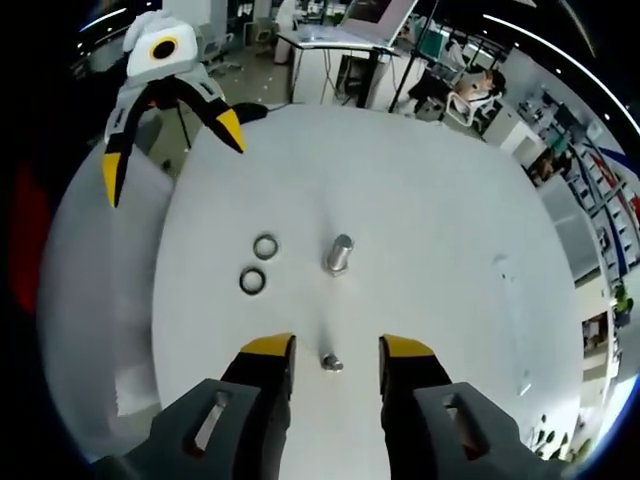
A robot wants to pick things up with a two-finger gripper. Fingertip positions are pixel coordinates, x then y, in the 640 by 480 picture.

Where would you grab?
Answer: [[328, 241], [349, 267]]

